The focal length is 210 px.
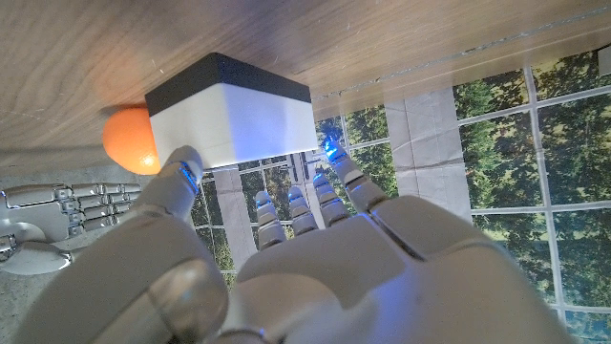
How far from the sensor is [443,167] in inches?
20.61

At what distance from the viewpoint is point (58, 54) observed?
136 mm

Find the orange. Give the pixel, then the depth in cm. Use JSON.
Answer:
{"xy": [129, 139], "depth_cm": 23.3}

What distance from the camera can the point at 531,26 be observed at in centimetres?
23.2

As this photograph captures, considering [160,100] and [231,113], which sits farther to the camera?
[160,100]

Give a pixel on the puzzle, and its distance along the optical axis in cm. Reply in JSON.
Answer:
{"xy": [234, 111], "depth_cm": 18.0}

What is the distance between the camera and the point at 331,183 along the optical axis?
0.666 m

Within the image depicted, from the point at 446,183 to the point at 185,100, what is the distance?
0.575 m

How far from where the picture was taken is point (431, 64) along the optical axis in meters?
0.297

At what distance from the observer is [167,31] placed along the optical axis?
13.3cm

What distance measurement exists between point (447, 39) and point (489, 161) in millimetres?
387

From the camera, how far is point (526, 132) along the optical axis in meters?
0.448

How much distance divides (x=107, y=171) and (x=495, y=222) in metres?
1.224

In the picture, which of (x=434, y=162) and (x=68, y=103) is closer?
(x=68, y=103)

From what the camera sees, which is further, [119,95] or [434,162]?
[434,162]

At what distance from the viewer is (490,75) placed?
45.2 cm

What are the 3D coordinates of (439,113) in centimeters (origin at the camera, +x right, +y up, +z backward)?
(33.5, 14.1, -51.5)

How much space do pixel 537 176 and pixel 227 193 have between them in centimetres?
92.3

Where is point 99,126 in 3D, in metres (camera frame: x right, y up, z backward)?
(-0.285, 0.066, -0.303)
